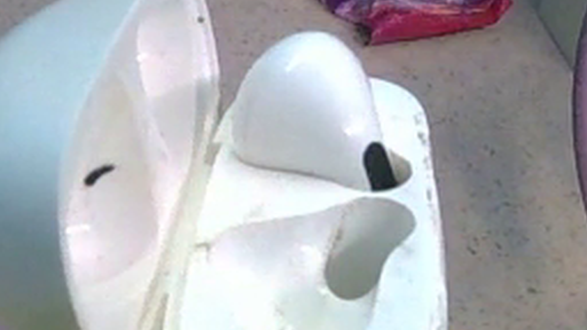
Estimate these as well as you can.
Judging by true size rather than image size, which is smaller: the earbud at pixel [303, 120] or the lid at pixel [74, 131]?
the earbud
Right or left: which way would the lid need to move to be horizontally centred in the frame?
right
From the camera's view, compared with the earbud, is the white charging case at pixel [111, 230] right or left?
left
